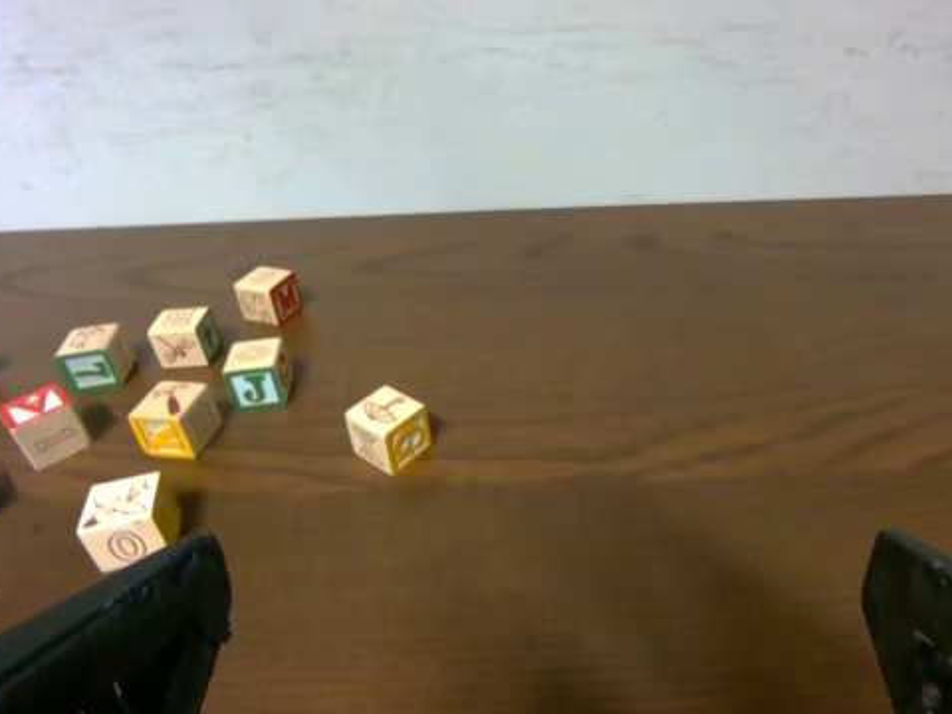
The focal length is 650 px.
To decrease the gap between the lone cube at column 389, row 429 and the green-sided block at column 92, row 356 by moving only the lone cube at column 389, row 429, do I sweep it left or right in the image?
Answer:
Left
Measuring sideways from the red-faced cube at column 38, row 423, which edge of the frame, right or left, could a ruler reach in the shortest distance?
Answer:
Left
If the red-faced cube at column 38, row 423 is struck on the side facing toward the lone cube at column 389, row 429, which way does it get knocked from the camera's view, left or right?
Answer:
Left
